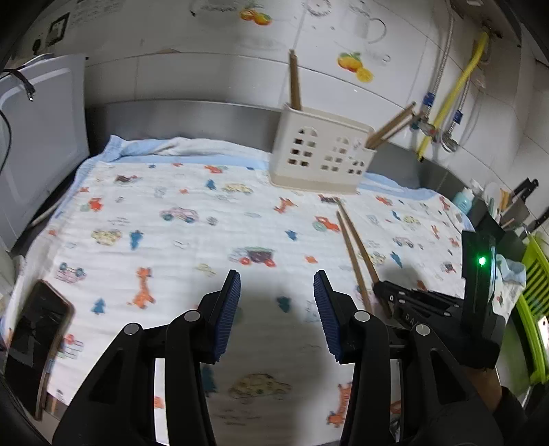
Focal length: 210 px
- Where along the depth axis is point <327, 143>, counting from the camera? Don't use digits.
- Thirty-three centimetres.
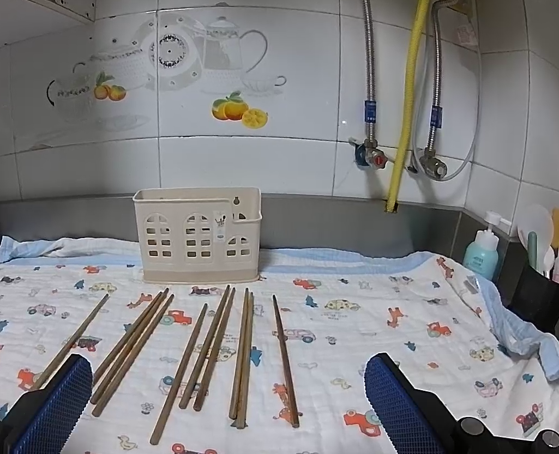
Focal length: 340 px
- Where along the depth axis is point <504, 374>, counting from the camera? Don't use digits.
- Thirty-five centimetres.
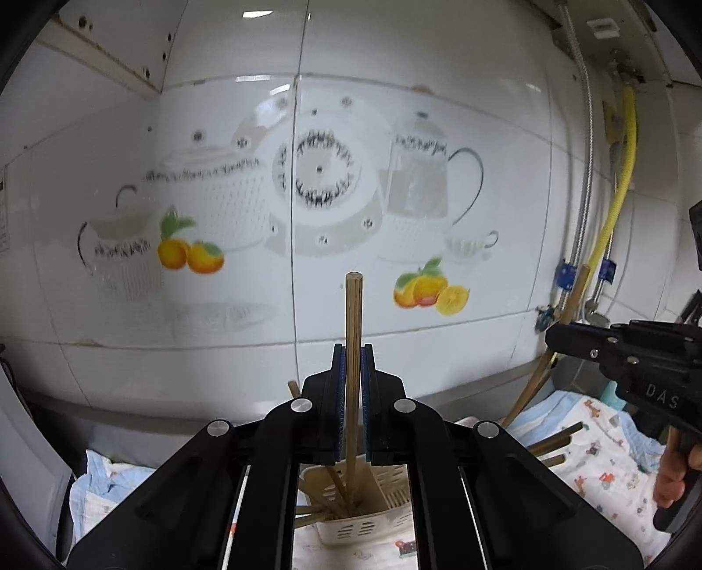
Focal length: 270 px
- Where along the depth axis is point <169, 91>, counting from the camera? Don't use digits.
- Fourteen centimetres.
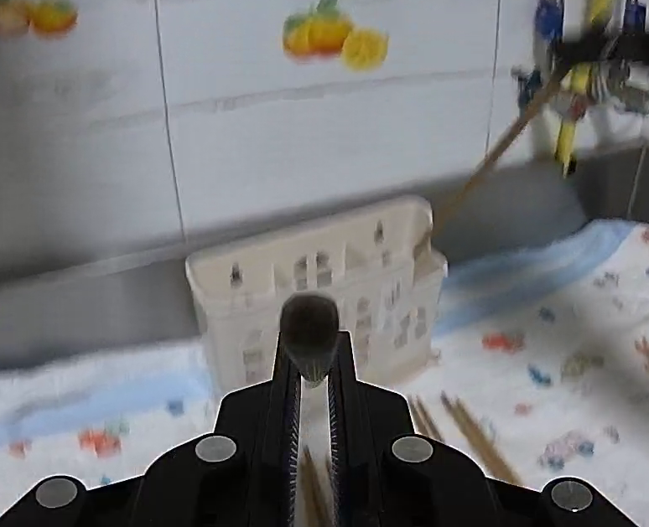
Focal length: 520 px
- Where along the depth axis is point <49, 5>, counting from the camera? Don't use digits.
- Thirty centimetres.
